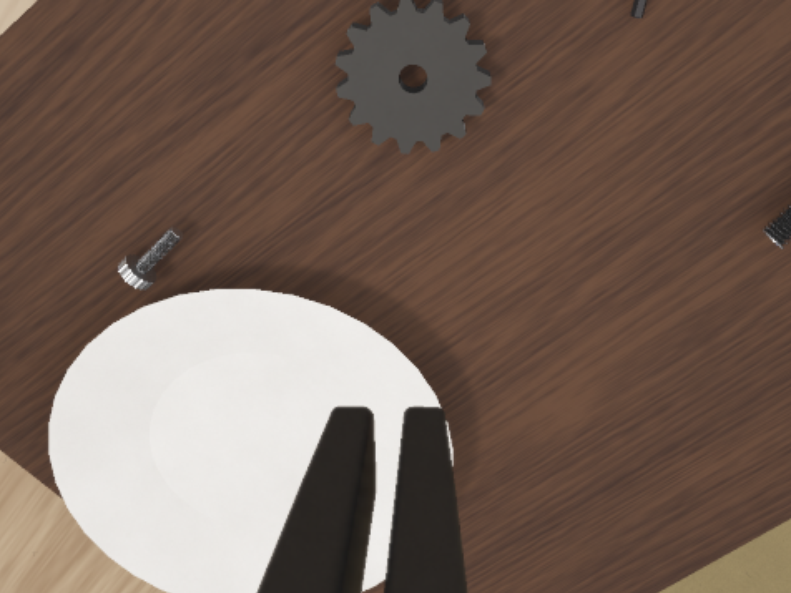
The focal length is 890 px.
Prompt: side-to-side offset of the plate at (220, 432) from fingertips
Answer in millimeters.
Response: Just about 95mm left.

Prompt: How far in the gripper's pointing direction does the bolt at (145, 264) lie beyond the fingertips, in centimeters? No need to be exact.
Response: 21cm in the pointing direction.

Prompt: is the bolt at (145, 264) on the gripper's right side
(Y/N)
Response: N.

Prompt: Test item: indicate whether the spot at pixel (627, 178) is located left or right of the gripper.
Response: Confirmed: right.

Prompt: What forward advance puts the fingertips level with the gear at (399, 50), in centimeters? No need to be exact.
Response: Something like 21cm.

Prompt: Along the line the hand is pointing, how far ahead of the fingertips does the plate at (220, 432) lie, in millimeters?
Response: Close to 219mm.

